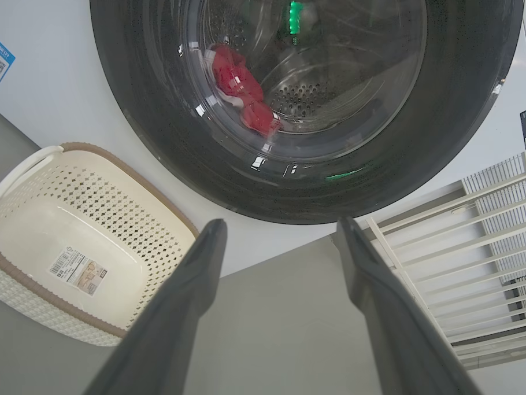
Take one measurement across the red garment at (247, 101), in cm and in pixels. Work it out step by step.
Actual span ≈ 16.2 cm
Opposite edges: (215, 46), (268, 137)
Span in pixels = sqrt((268 - 215)^2 + (137 - 46)^2) = 105 px
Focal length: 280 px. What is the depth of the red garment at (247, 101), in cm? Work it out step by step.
Distance = focal length * actual span / span in pixels = 280 * 16.2 / 105 = 43.2 cm
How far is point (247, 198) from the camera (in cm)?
45.4
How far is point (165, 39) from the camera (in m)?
0.353
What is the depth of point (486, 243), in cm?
169.4
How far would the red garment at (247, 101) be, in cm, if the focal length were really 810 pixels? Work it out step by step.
Distance = focal length * actual span / span in pixels = 810 * 16.2 / 105 = 125.0 cm
